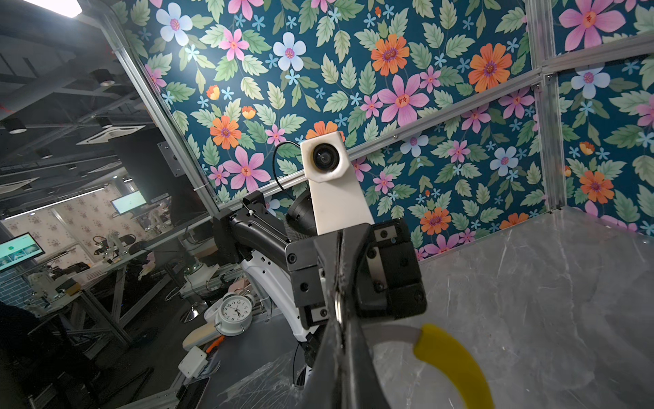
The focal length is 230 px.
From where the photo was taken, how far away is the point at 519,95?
2.203 feet

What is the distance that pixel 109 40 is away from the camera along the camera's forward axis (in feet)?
1.901

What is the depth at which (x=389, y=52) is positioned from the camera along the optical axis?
2.072 ft

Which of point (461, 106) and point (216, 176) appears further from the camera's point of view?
point (216, 176)

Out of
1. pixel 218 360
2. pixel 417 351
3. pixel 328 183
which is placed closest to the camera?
pixel 417 351

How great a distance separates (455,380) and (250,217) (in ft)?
1.145

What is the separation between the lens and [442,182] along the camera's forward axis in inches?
29.40

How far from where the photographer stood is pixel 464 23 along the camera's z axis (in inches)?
24.22

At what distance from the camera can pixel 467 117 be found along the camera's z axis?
0.687 metres

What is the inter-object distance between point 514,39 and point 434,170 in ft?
1.271

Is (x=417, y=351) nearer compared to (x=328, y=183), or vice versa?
(x=417, y=351)

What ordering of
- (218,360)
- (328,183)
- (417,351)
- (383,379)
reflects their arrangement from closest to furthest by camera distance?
1. (417,351)
2. (328,183)
3. (383,379)
4. (218,360)

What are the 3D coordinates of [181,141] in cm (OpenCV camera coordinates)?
(-46.9, -15.3, 66.6)

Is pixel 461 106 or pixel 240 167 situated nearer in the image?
pixel 461 106

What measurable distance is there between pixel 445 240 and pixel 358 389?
32.92 inches

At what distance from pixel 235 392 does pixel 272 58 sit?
2.706 feet

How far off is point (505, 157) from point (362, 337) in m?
0.841

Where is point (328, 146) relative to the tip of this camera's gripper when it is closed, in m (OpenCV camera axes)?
(-0.010, -0.088, 0.086)

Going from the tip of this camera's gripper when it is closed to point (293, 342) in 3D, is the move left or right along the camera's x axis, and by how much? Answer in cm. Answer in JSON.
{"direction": "left", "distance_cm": 13.8}

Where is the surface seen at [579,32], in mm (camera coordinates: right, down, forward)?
(552, -363, 534)

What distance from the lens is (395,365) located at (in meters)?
0.496

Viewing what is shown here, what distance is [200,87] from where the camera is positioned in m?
0.638

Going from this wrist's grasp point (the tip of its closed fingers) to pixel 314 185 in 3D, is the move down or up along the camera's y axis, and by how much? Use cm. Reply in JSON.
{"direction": "up", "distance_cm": 6.0}

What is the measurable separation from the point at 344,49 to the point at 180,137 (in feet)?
1.717

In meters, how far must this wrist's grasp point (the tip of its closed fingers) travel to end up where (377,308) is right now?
0.065

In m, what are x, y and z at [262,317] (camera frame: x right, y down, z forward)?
(-0.278, 0.389, 0.793)

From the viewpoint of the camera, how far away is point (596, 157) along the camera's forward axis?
0.593 m
